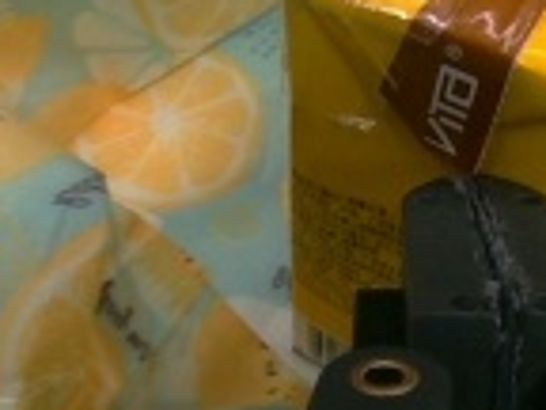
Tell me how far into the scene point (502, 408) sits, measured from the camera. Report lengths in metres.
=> Somewhere near 0.075 metres.
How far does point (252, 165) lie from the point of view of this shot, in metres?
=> Close to 0.206 metres.
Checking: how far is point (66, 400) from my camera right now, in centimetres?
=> Roughly 13.8 centimetres from the viewpoint.
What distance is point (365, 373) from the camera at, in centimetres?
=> About 7.1 centimetres from the camera.
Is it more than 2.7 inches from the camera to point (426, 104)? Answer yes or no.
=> Yes
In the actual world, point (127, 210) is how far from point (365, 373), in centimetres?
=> 11.9 centimetres
